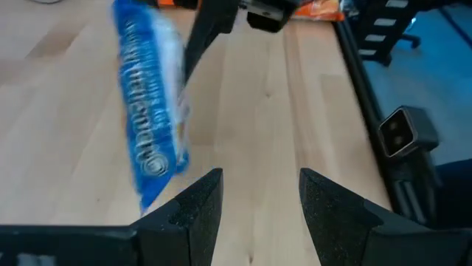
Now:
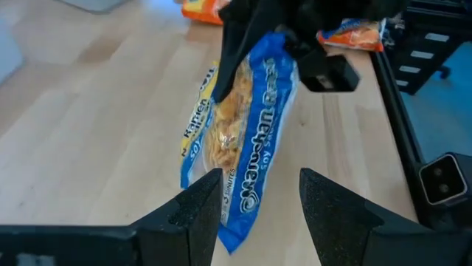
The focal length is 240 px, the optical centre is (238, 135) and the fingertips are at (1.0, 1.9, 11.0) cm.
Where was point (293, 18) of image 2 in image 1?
out of view
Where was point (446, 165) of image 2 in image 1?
[399, 119]
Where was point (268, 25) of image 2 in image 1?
out of view
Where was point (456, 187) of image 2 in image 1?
[407, 137]
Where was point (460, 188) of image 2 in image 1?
[411, 137]
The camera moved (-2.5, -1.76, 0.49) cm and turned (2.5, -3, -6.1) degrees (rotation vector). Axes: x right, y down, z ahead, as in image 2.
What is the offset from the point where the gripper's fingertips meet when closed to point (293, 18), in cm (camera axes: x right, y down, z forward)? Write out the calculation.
In image 1: out of view, so can't triangulate
Depth ≈ 19.8 cm
Right of the camera ≈ 4.6 cm
Down from the camera ≈ -9.8 cm
Offset = (right, down, depth) − fingertips = (4.6, -9.8, 19.8) − (1.0, 1.9, 11.0) = (3.6, -11.7, 8.8) cm
Is that point where the fingertips would close? no
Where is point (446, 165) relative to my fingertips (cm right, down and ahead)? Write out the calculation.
In image 1: (399, 119)
Lens distortion: small
Corrected for the turn = (399, 119) rotated by (-2.5, 3, 6.1) degrees = (418, 148)
Shift in x = 418 − 446 = -28 px
Pixels from centre = 418 − 238 = 180 px
Depth = (focal length × move right − pixels from centre × move ahead) / shift = (240 × (-2.5) − 180 × 0.49) / (-28) = (-600 − 88.2) / (-28) = -688.2 / (-28) = 24.6 cm
Right of the camera ≈ 21.7 cm
Down from the camera ≈ 3.2 cm
Offset = (right, down, depth) − fingertips = (21.7, 3.2, 24.6) − (1.0, 1.9, 11.0) = (20.7, 1.3, 13.6) cm
Is that point where the fingertips would close? no
